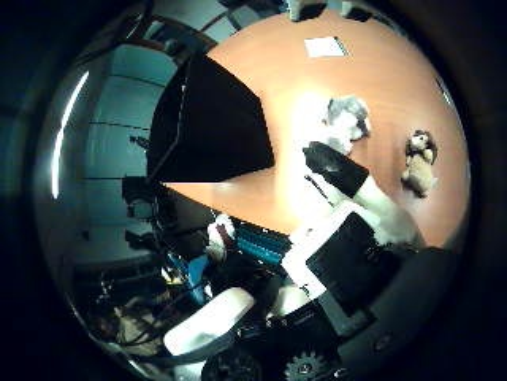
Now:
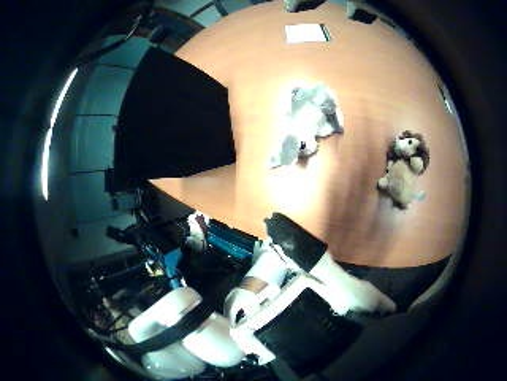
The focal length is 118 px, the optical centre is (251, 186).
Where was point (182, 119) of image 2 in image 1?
[234, 121]
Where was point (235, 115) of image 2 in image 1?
[269, 123]
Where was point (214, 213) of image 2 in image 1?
[250, 215]
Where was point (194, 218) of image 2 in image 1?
[214, 227]
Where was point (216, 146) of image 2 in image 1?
[260, 149]
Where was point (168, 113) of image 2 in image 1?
[223, 113]
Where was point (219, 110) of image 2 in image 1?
[257, 117]
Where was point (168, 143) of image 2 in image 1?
[226, 141]
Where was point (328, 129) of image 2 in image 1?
[359, 133]
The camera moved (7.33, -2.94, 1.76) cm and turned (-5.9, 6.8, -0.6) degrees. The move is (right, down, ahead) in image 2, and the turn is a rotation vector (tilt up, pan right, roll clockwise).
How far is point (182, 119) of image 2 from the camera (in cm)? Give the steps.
Same point in image 1: (234, 121)
Lens distortion: too large to triangulate
Depth by eye ≈ 19.0 cm
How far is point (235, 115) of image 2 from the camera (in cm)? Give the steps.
Same point in image 1: (269, 123)
Lens distortion: too large to triangulate
Depth by eye ≈ 32.9 cm
